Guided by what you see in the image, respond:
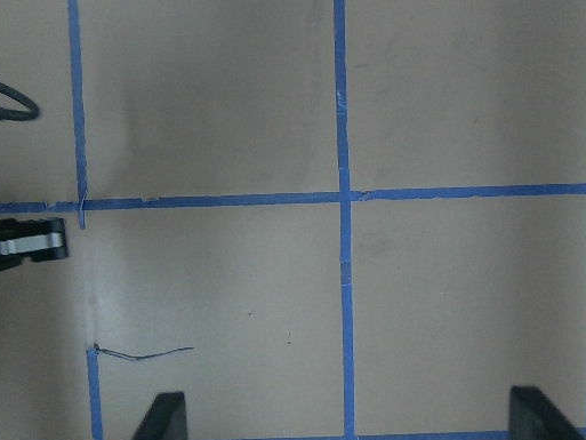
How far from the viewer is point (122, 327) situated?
51.4 centimetres

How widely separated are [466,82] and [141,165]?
312mm

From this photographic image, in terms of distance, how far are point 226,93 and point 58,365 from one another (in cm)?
30.7

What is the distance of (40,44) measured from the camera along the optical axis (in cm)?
48.7

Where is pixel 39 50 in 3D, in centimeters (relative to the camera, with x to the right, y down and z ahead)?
(-23.3, -15.6, 48.8)

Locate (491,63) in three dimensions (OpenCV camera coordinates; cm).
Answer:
(18.4, -14.5, 47.9)

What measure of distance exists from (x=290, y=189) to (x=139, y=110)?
0.157 meters

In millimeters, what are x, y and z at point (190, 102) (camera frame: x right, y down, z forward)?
(-95, -109, 490)

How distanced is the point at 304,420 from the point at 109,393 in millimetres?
191

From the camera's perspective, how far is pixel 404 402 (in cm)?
51.6

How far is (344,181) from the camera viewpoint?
0.494 metres

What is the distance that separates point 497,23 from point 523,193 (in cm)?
16.0

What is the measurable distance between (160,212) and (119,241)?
0.159ft

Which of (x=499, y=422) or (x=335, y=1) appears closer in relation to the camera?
(x=335, y=1)

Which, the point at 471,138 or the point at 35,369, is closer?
the point at 471,138

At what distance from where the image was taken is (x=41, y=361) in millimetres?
520

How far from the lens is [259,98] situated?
0.488m

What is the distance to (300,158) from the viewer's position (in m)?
0.493

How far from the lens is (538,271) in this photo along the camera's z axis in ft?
1.638

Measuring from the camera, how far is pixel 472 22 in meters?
0.475
